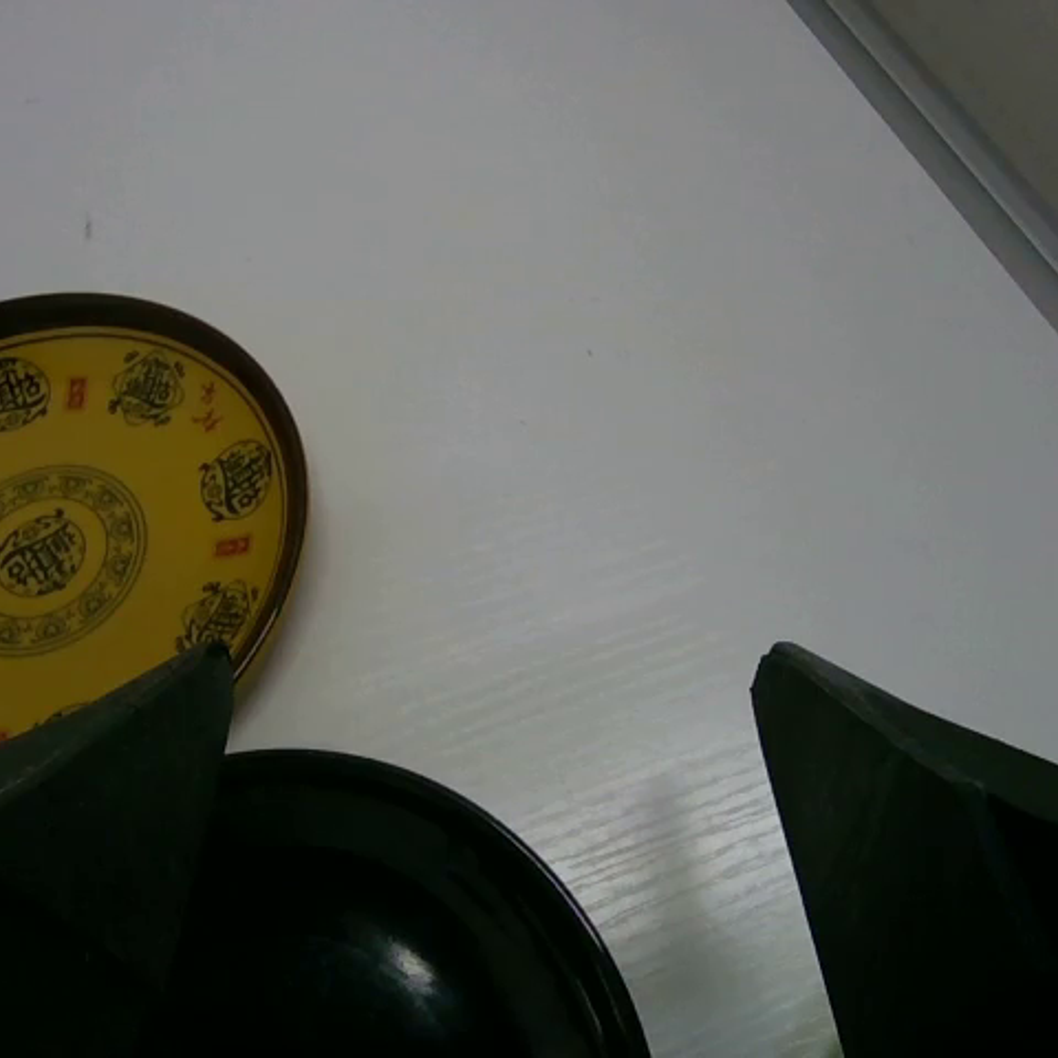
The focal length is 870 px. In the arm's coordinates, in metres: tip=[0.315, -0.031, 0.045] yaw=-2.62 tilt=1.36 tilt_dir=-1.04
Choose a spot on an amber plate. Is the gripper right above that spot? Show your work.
Amber plate: pixel (31, 541)
Where the gripper would land: (509, 755)
Offset right in the image: about -0.126 m
Offset up in the image: about 0.058 m
Image right, in the arm's axes = (cos(yaw), sin(yaw)) = (cos(-2.62), sin(-2.62)) = (-0.867, -0.498)
Image up, in the arm's axes = (-sin(yaw), cos(yaw)) = (0.498, -0.867)
Move = offset right * image right + offset up * image up = -0.126 * (-0.867, -0.498) + 0.058 * (0.498, -0.867) = (0.138, 0.012) m
Target = tip + move = (0.315, -0.031) + (0.138, 0.012) = (0.453, -0.019) m
Distance to move = sqrt(0.138^2 + 0.012^2) = 0.139 m
Lined up (within 0.02 m)? 0.139 >= 0.02, so no
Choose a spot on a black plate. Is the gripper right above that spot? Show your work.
Black plate: pixel (373, 937)
Where the gripper would land: (509, 755)
Offset right in the image: about -0.028 m
Offset up in the image: about -0.039 m
Image right, in the arm's axes = (cos(yaw), sin(yaw)) = (cos(-2.62), sin(-2.62)) = (-0.867, -0.498)
Image up, in the arm's axes = (-sin(yaw), cos(yaw)) = (0.498, -0.867)
Move = offset right * image right + offset up * image up = -0.028 * (-0.867, -0.498) + (-0.039) * (0.498, -0.867) = (0.005, 0.048) m
Target = tip + move = (0.315, -0.031) + (0.005, 0.048) = (0.320, 0.017) m
Distance to move = sqrt(0.005^2 + 0.048^2) = 0.048 m
Lined up (within 0.02 m)? 0.048 >= 0.02, so no
